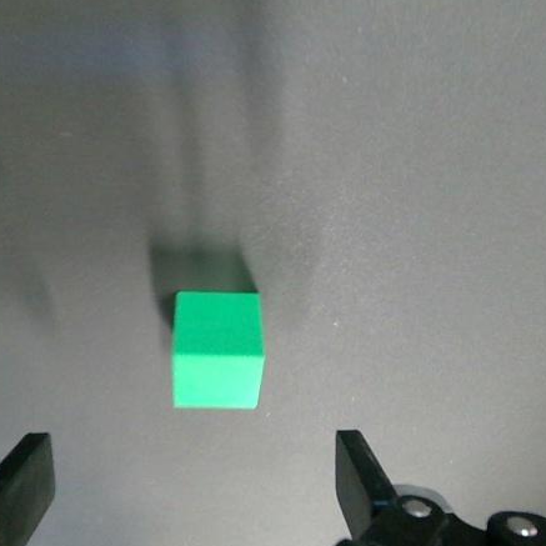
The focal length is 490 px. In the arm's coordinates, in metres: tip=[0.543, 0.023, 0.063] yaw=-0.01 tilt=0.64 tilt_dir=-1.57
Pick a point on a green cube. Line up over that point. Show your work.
Green cube: at (219, 349)
Spot straight below the gripper: (197, 380)
Gap right in the image ≈ 0.009 m
Gap up in the image ≈ 0.015 m
Image right, in the arm's axes = (cos(yaw), sin(yaw)) = (cos(-0.01), sin(-0.01)) = (1.000, -0.010)
Image up, in the arm's axes = (-sin(yaw), cos(yaw)) = (0.010, 1.000)
Move = gap right × image right + gap up × image up = 0.009 × (1.000, -0.010) + 0.015 × (0.010, 1.000) = (0.009, 0.015) m
Goal = tip + move = (0.543, 0.023) + (0.009, 0.015) = (0.552, 0.038) m
Length of the move = √(0.009² + 0.015²) = 0.017 m
Already lined up (within 0.02 m)? 0.017 < 0.02, so yes
